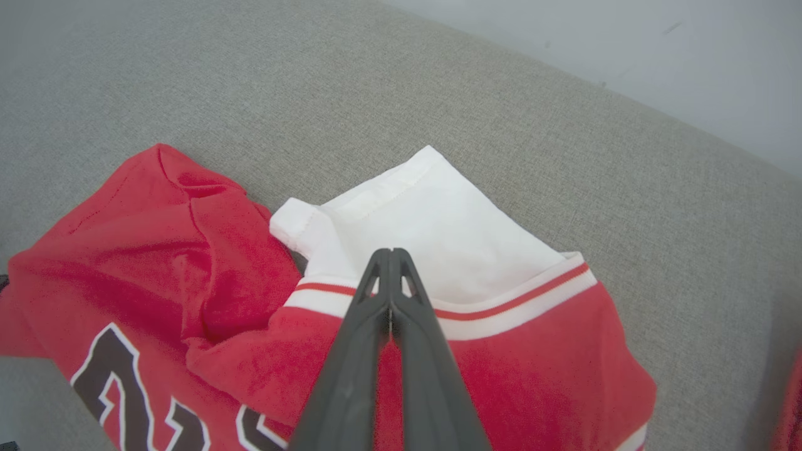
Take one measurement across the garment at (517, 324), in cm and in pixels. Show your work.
Physical size ≈ 18.5 cm
Edge pixels: (278, 210), (655, 390)
Size in pixels = √((655 - 278)² + (390 - 210)²) = 418 px
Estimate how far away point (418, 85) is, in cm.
24.4
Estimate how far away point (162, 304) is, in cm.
14.1
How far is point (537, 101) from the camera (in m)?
0.244
